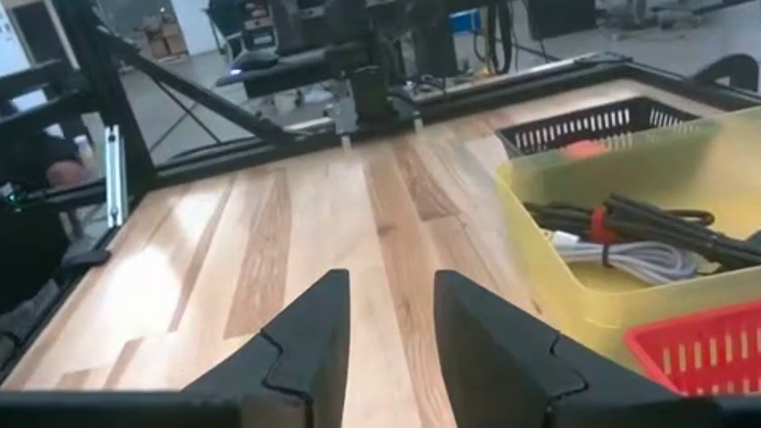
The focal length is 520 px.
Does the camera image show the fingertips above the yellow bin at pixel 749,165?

No.

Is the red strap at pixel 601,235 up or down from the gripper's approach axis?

Go down.

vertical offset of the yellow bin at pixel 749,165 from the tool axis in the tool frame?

It's 6.4 cm down in the gripper's frame.

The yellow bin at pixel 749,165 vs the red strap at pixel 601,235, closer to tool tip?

The red strap is nearest.

